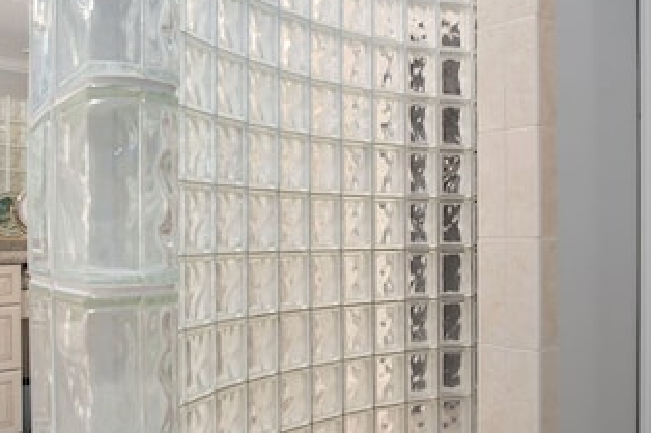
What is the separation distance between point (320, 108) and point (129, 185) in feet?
6.04

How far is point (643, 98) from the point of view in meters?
1.37

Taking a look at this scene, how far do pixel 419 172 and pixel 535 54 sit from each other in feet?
5.15

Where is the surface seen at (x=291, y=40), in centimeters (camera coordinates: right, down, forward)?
(-11, -62, 223)

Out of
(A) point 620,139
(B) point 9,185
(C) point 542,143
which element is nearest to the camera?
(C) point 542,143

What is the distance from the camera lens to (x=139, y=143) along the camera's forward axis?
0.53 meters

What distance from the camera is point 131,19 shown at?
0.53 metres

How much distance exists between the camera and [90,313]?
531mm

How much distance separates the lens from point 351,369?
7.92 feet

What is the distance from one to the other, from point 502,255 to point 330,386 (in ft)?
4.61

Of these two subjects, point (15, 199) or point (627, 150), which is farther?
point (15, 199)

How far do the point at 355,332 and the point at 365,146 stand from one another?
0.75 meters

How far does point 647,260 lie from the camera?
4.42ft

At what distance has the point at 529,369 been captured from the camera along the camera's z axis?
1.06 meters

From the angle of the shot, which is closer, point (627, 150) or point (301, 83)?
point (627, 150)

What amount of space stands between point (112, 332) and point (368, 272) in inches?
78.2

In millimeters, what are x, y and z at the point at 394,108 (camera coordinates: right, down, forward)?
(299, -445, 2553)

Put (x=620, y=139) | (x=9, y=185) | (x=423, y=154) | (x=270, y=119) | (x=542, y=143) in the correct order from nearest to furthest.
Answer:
(x=542, y=143), (x=620, y=139), (x=270, y=119), (x=423, y=154), (x=9, y=185)

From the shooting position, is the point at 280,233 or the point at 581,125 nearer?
the point at 581,125

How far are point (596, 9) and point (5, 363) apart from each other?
287 cm

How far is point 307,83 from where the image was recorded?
227cm

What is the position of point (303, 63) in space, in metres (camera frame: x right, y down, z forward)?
(-0.07, -0.55, 2.25)

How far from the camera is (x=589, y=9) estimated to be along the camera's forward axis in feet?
4.05
